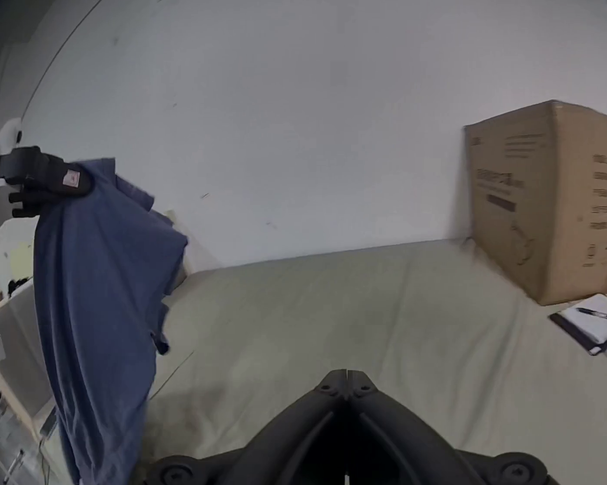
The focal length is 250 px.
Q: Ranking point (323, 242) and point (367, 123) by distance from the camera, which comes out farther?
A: Point (323, 242)
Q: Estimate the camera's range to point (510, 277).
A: 21.8 inches
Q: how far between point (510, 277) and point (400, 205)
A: 22.0 inches
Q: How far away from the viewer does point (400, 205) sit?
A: 39.6 inches
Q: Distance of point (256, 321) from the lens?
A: 26.8 inches
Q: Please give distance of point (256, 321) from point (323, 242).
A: 22.4 inches
